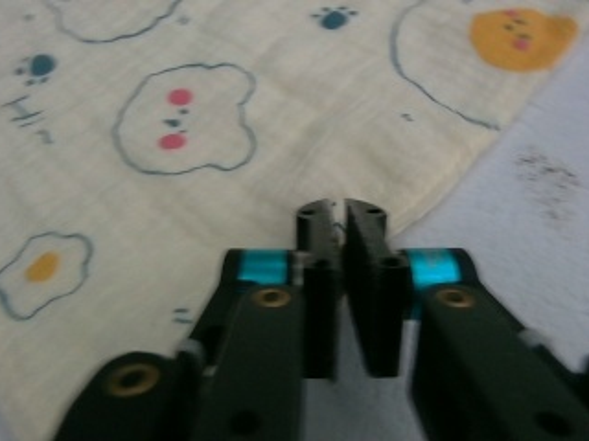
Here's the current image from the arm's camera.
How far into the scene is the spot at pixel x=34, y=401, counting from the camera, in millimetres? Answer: It's about 97 millimetres away.
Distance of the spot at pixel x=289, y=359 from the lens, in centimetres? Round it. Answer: Estimated at 5 centimetres.
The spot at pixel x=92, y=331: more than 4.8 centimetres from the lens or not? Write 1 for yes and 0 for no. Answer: 1
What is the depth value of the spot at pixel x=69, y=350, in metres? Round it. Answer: 0.10 metres.
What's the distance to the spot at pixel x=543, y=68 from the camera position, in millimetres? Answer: 135 millimetres or so.
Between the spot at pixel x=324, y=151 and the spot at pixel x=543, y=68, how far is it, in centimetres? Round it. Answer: Straight line: 8 centimetres.
